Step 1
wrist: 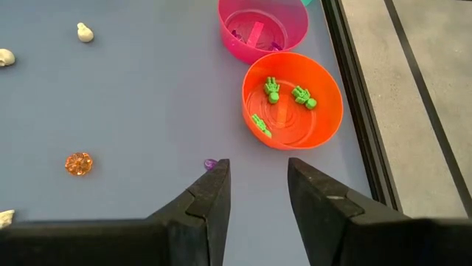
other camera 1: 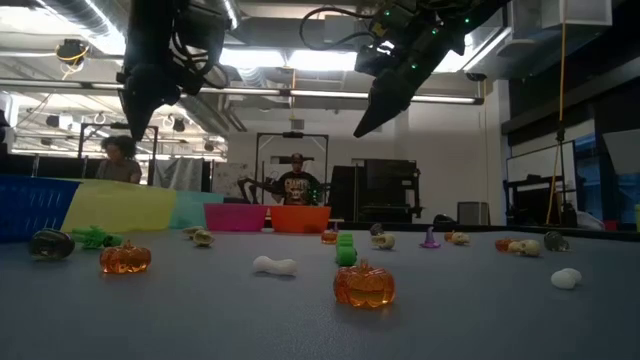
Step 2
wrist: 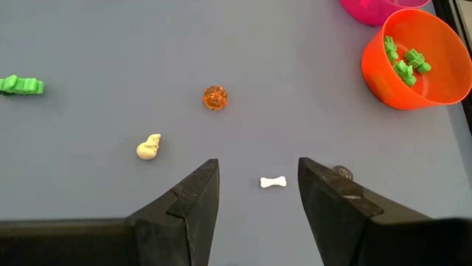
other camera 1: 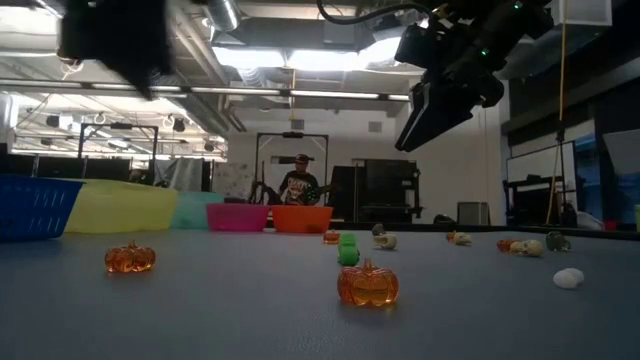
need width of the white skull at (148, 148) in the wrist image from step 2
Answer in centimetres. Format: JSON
{"answer_cm": 1.5}
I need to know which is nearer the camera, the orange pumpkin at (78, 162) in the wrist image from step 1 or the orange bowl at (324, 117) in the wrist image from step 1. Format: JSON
{"answer": "orange pumpkin"}
